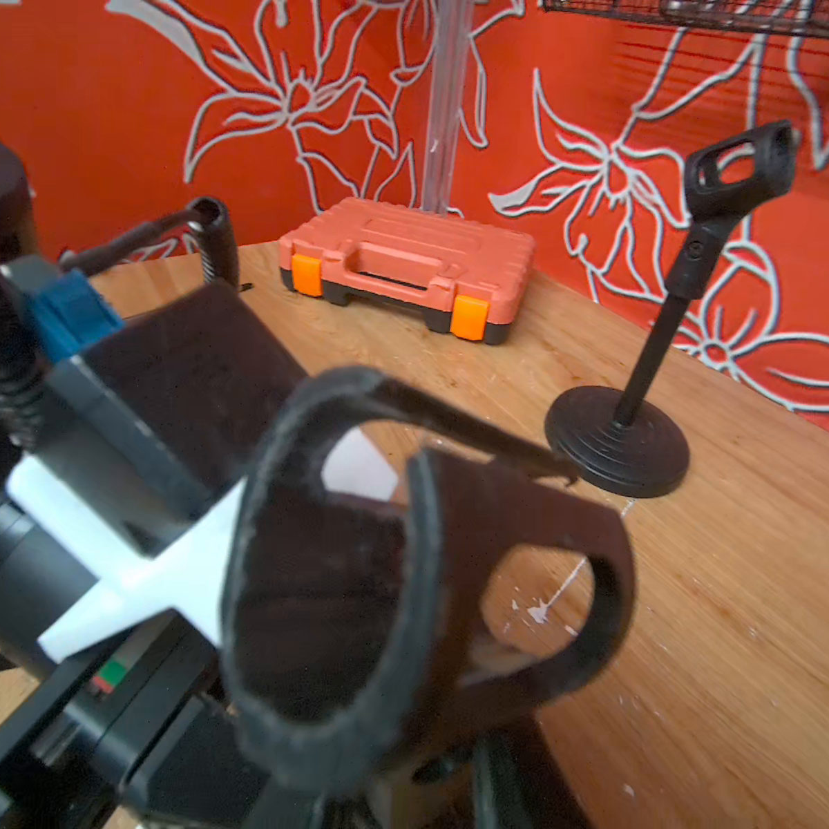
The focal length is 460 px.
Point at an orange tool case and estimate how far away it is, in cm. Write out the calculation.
Pixel: (448, 266)
Endpoints: (283, 236), (523, 293)
Span in the image = √((523 - 283)² + (293 - 236)²) = 247 px
Actual span ≈ 26.8 cm
Depth = focal length × actual span / span in the image = 460 × 26.8 / 247 = 49.9 cm
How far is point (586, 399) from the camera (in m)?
0.406
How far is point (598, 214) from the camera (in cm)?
60.1
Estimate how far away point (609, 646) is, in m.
0.061
